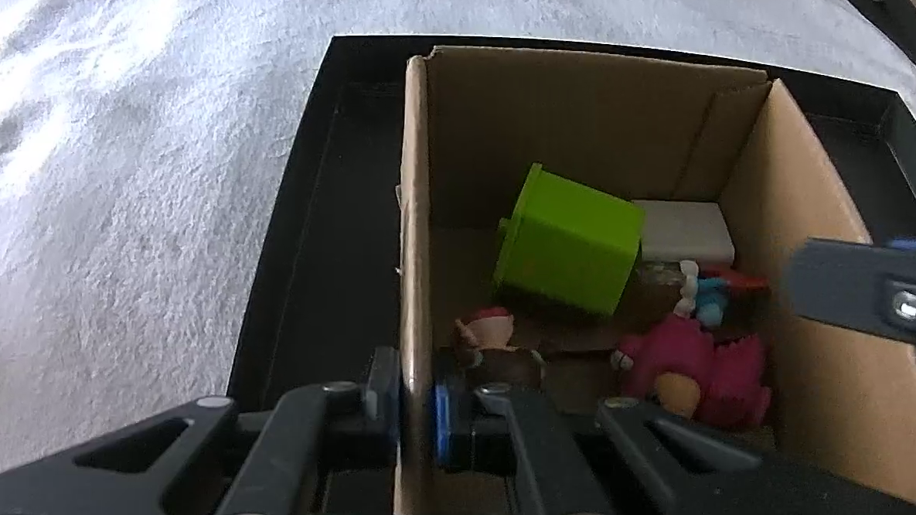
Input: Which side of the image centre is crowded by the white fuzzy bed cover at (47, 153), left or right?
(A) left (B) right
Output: A
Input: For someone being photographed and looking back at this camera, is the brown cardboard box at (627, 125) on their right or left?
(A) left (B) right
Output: A
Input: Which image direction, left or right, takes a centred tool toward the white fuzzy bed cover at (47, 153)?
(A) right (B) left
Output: B
